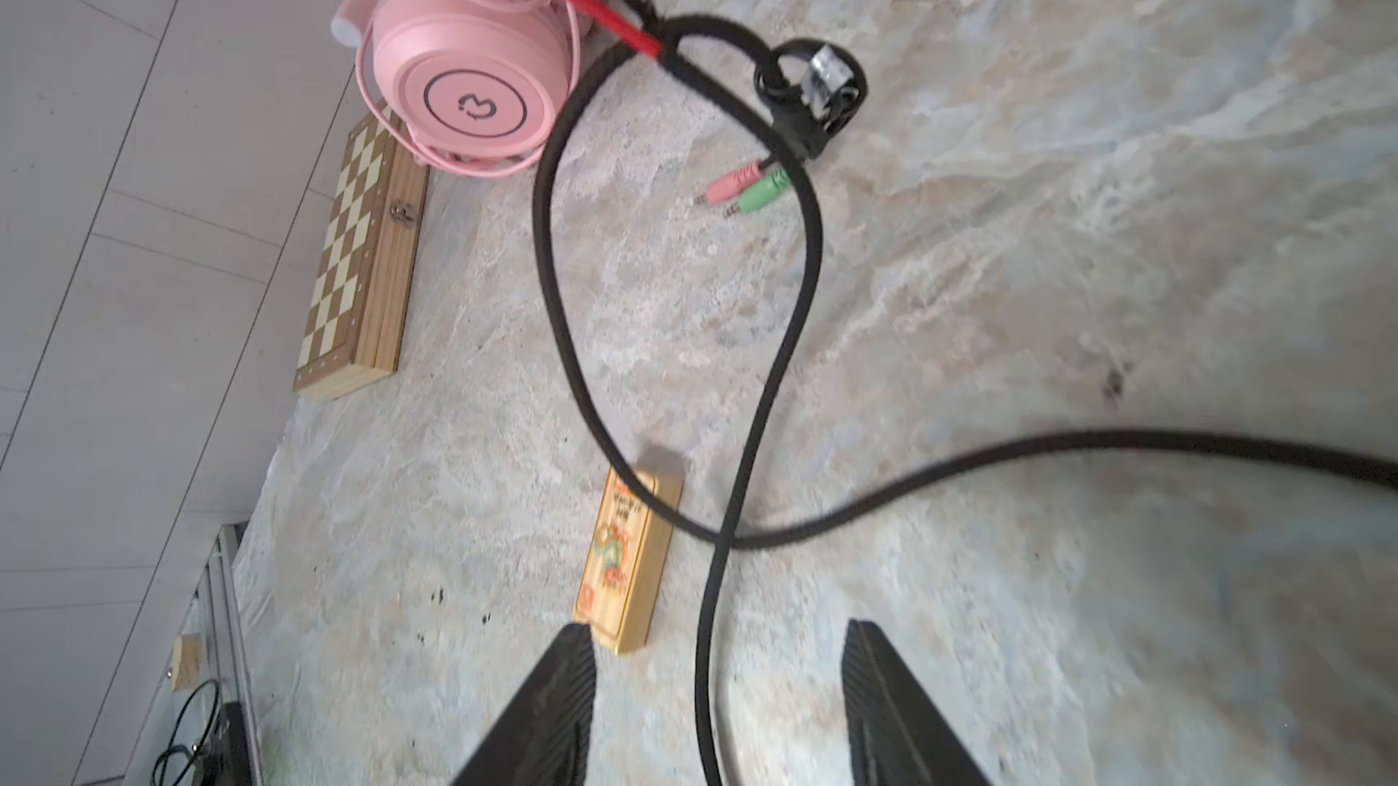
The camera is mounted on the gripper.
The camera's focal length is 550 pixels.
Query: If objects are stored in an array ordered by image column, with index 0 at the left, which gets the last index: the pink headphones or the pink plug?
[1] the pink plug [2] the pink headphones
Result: 1
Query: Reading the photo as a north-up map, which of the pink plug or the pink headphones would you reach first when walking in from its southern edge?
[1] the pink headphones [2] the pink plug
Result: 2
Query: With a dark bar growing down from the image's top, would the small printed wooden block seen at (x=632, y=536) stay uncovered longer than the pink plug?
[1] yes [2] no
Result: 1
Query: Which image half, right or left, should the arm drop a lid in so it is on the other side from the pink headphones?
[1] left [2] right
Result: 2
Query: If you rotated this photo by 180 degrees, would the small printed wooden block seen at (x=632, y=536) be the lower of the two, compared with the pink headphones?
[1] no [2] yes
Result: 1
